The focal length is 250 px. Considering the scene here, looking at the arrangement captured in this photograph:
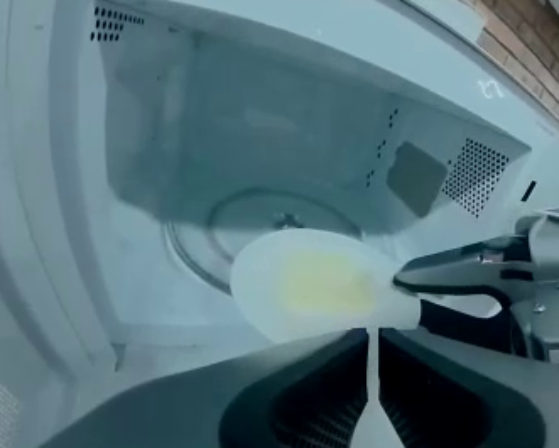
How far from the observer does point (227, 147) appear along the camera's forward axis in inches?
14.18

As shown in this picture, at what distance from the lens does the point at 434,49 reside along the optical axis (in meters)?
0.089

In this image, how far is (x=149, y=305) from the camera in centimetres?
18.6

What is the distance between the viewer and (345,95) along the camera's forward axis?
1.105 feet

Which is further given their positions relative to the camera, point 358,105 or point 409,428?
point 358,105

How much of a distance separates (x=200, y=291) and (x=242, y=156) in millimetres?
220

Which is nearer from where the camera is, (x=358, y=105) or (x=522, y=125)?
(x=522, y=125)

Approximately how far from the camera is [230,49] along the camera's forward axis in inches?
11.78

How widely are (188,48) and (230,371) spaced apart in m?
0.325

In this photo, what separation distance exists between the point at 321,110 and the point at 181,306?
0.986 feet

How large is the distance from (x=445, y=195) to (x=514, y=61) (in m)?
0.646

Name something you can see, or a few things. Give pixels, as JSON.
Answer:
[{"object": "glass turntable", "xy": [225, 224]}, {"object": "white plate", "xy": [308, 281]}]

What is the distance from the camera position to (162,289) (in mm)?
196

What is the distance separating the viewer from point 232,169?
0.369 metres

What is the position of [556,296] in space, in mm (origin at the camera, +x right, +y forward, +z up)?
(125, 72, -40)

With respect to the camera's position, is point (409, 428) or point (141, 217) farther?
point (141, 217)

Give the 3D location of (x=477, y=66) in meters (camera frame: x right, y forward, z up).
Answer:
(0.099, 0.093, 0.086)

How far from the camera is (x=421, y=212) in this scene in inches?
10.32
